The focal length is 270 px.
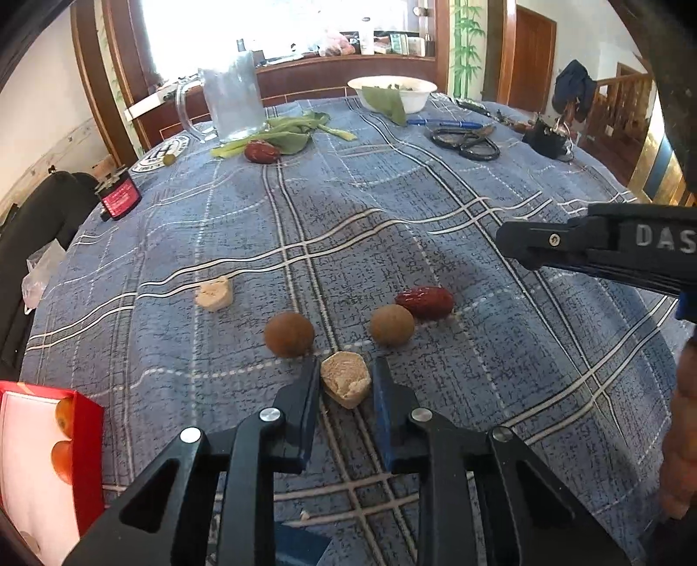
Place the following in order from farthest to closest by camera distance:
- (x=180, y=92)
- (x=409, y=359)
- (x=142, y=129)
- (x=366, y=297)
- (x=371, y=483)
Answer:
(x=142, y=129) → (x=180, y=92) → (x=366, y=297) → (x=409, y=359) → (x=371, y=483)

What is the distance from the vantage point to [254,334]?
14.7 cm

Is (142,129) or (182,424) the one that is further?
(142,129)

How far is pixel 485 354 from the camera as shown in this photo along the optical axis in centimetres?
12.7

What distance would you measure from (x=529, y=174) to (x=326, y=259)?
27.2 cm

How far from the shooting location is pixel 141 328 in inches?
5.94

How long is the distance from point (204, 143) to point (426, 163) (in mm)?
375

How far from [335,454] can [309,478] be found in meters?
0.017

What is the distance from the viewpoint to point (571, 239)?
0.075m

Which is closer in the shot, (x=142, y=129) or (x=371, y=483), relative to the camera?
(x=371, y=483)

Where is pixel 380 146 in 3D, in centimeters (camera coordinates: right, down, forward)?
(4.0, -17.5, 28.2)

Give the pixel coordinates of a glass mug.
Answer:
(230,102)

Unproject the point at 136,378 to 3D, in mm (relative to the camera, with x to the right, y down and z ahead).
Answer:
(-137, 54, 129)

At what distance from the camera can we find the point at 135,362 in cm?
13.6

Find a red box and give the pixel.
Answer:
[89,440]

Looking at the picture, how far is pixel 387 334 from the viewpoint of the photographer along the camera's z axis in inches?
5.09

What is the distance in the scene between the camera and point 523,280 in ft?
0.504

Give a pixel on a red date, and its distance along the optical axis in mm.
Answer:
(424, 301), 138 mm

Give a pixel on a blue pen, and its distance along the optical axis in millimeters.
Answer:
[444, 123], 328 millimeters

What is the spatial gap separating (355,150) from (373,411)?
27.3 cm

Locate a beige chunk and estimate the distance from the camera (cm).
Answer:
(346,383), 11.4 cm

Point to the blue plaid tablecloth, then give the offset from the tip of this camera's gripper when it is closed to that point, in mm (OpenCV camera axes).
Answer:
(479, 392), offset (68, 14, -13)

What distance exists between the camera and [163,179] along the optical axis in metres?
0.305
